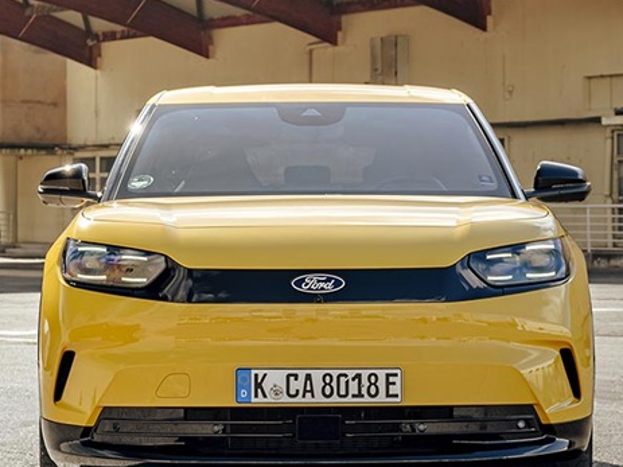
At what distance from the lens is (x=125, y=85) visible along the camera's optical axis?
54370mm

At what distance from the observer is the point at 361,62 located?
4694 cm

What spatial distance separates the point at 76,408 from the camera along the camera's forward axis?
17.1 ft

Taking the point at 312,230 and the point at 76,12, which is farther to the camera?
the point at 76,12

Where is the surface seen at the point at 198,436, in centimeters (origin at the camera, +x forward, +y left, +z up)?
(515, 36, -65)

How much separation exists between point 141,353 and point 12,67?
50757 mm

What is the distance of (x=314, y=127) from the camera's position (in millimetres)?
6660

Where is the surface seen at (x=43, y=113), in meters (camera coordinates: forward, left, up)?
(55.73, 9.24, 4.13)

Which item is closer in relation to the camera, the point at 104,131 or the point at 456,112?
the point at 456,112

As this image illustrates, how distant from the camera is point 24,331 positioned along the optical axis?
1563 cm

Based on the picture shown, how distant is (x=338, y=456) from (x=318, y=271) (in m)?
0.60

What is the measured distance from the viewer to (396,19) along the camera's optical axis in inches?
1814

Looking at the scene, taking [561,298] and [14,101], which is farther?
[14,101]

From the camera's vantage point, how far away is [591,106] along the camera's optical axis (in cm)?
4187

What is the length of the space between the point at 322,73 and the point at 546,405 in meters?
43.2

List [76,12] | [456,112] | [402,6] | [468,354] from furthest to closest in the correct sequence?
[76,12]
[402,6]
[456,112]
[468,354]

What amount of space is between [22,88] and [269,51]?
9.99 metres

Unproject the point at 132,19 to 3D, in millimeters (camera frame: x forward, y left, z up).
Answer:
(49215, 5450, 6516)

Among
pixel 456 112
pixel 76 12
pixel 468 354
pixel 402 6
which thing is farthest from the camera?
pixel 76 12

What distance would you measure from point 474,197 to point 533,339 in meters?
1.04

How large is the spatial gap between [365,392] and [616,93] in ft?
122

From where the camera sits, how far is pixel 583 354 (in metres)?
5.30

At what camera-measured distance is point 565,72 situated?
138 feet
